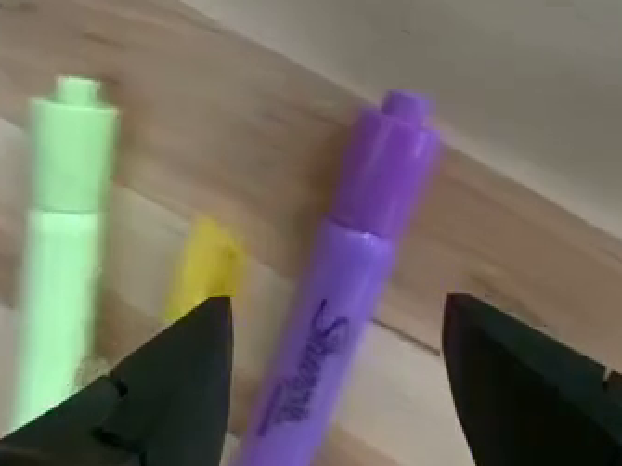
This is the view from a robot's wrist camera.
How far does the light green marker at (77, 119) sit from the gripper fingertips? Reply in plain English.
About 7.3 cm straight-line.
How far does the purple marker at (390, 158) sit from the gripper fingertips? Reply in plain English.
About 3.5 cm straight-line.
